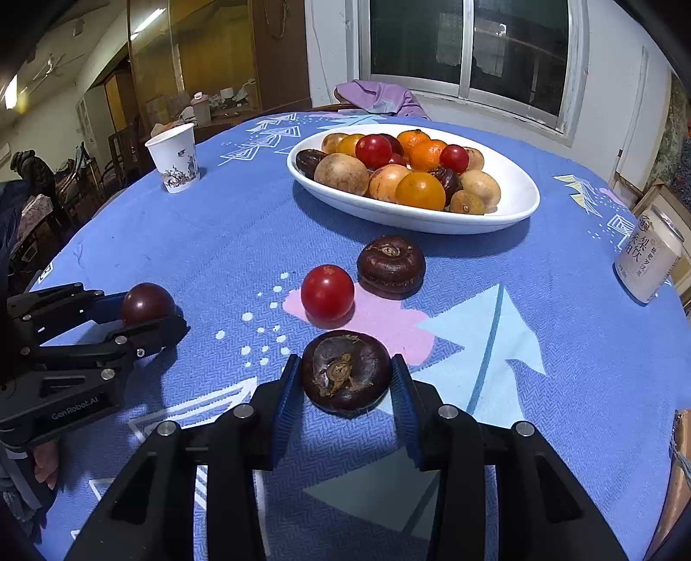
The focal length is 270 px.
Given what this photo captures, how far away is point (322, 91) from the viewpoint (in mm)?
1136

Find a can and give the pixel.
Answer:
(650,255)

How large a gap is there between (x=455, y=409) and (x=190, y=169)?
0.38 m

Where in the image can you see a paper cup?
[176, 158]

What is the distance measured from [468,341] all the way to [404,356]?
3.9cm

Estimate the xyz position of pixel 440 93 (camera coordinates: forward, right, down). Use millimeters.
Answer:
(1021, 480, -1038)

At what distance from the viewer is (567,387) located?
0.367 ft

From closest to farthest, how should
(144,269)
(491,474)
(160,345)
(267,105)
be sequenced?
(491,474) < (160,345) < (144,269) < (267,105)

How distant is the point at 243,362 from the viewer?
0.14m

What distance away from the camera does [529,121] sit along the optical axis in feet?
2.82

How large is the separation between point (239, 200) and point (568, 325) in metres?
0.32

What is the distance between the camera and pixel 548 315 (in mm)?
147

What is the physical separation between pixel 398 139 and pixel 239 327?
26.1cm

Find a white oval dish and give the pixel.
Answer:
(514, 207)

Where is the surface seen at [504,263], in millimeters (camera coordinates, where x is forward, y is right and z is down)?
(180, 121, -24)

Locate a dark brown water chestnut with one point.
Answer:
(347, 372)

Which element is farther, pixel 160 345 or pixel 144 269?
pixel 144 269

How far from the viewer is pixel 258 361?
13.5 centimetres

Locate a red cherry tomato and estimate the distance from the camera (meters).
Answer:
(327, 292), 0.134 meters

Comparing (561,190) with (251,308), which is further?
(561,190)

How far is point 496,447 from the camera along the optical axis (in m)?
0.06

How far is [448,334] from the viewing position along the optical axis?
0.14 meters
